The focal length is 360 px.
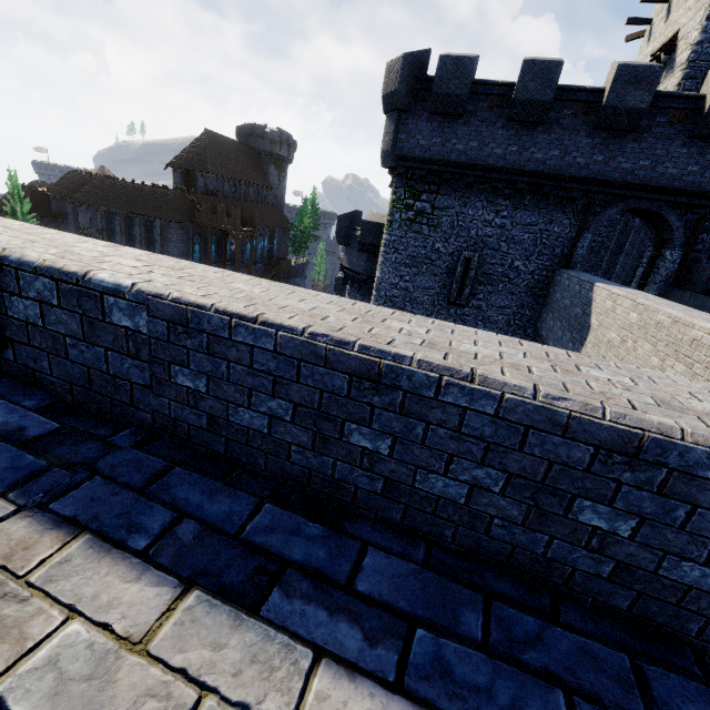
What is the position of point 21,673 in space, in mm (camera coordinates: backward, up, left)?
(-1195, -1074, 1122)

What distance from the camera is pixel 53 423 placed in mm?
2396

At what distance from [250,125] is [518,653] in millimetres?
69723

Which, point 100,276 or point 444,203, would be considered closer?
point 100,276

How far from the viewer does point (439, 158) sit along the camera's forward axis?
14.7 m

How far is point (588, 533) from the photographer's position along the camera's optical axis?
5.42 ft

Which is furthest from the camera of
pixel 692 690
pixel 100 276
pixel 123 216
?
pixel 123 216

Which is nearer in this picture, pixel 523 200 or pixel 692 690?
pixel 692 690

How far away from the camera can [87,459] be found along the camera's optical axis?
7.09 ft

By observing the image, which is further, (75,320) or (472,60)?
(472,60)

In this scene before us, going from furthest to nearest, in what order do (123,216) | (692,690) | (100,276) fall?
(123,216) > (100,276) > (692,690)

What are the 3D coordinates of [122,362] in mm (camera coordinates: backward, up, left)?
(-2320, -47, 1519)

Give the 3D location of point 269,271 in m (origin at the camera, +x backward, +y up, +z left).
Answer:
(-57.47, 13.56, 13.92)

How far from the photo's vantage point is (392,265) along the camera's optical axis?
56.3 ft

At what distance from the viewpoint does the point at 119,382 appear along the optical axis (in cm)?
239

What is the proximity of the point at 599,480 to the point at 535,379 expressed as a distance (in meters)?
0.50

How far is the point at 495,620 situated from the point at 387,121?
1765 cm

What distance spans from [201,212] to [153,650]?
46309 millimetres

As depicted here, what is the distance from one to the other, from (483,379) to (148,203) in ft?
162

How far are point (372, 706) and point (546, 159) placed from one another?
16.8 meters

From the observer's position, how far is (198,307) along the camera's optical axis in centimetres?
201

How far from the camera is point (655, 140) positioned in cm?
1248

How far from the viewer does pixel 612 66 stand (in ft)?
40.7
